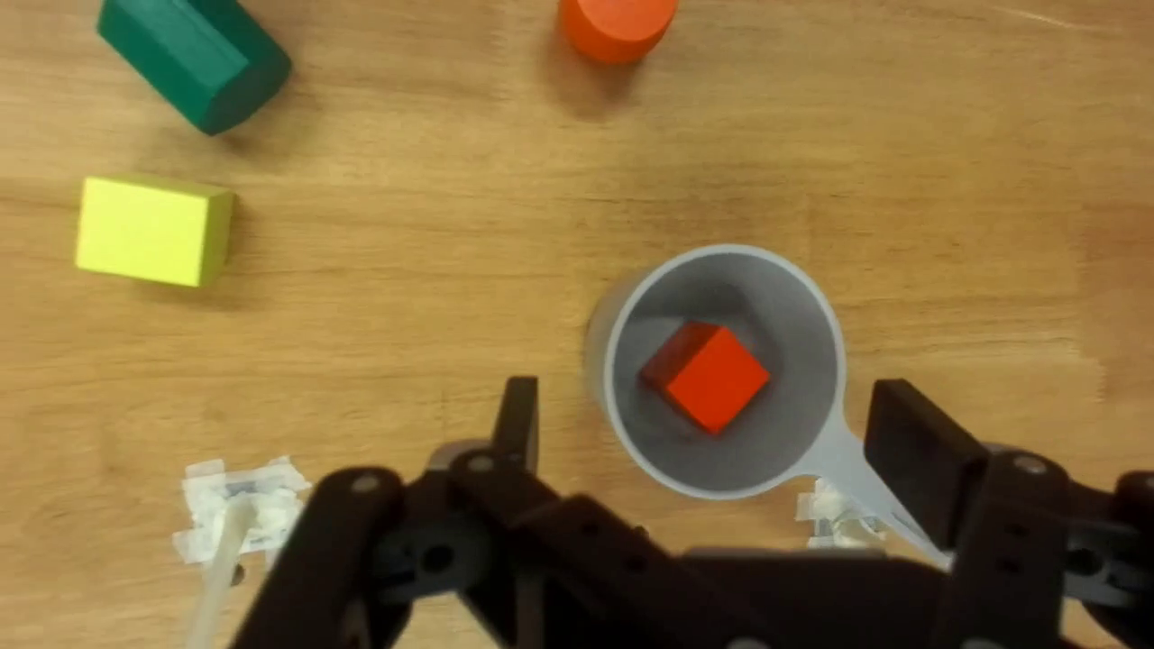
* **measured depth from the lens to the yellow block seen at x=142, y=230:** 20.4 centimeters
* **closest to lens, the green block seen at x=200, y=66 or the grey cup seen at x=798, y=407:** the green block
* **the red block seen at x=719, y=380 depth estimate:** 24.7 centimeters
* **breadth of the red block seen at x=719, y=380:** 4.0 centimeters
